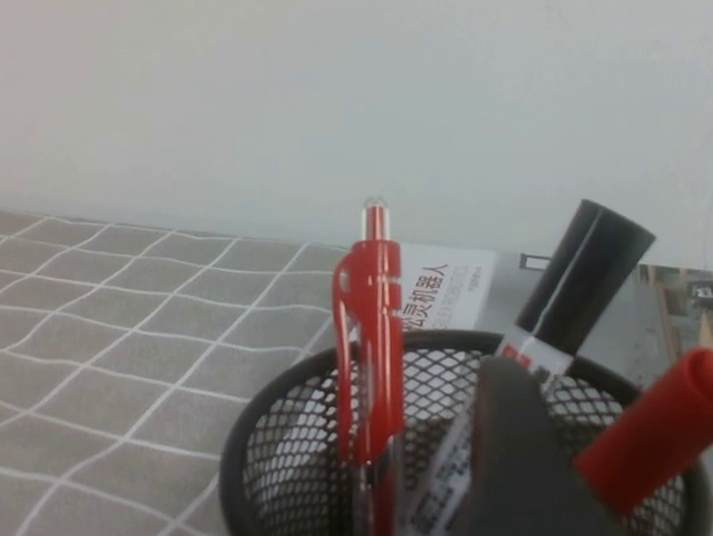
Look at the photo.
Operator: Find a red clip pen and give the pixel.
Robot: (366,340)
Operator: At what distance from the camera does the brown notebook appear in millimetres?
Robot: not in view
